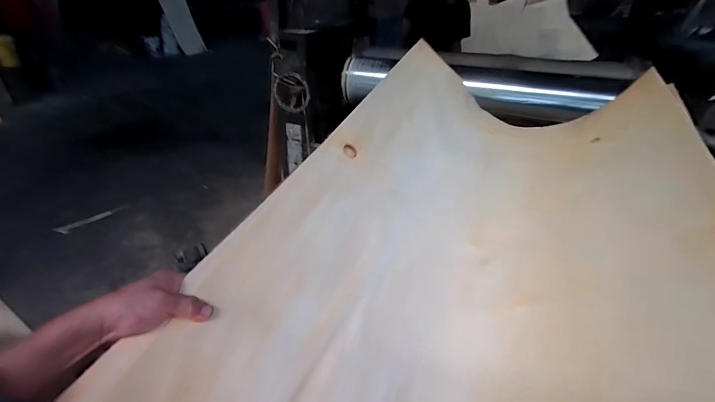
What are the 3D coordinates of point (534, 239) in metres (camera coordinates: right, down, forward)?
(0.369, 0.081, 0.744)

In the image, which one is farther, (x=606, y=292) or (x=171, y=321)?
(x=606, y=292)

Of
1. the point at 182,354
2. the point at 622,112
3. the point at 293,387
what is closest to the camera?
the point at 182,354

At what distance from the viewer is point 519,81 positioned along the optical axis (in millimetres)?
1366

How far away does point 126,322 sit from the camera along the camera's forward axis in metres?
0.333

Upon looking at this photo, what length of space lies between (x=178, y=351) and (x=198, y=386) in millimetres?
39

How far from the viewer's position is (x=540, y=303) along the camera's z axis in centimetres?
61.9

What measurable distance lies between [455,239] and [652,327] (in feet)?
1.084

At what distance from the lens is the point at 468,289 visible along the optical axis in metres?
0.658

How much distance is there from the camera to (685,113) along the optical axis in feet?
2.526

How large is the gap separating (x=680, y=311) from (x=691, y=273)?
68 mm

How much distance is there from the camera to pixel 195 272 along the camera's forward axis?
41.3 cm

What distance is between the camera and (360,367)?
1.580 feet

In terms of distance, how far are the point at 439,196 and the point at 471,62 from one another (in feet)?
2.952

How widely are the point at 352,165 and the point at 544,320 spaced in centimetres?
43.0

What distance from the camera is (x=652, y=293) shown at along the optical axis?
55.4cm

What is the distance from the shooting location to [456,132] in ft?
3.294

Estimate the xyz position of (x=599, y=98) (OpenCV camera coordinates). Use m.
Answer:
(0.839, -0.356, 1.239)

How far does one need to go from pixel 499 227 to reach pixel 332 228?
41.3 cm

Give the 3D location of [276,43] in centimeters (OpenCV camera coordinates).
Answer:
(-31.4, -61.2, 133.9)

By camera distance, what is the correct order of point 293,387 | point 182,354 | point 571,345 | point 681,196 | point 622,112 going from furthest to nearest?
1. point 622,112
2. point 681,196
3. point 571,345
4. point 293,387
5. point 182,354

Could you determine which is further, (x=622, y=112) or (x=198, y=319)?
(x=622, y=112)

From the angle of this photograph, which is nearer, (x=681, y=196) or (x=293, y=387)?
(x=293, y=387)
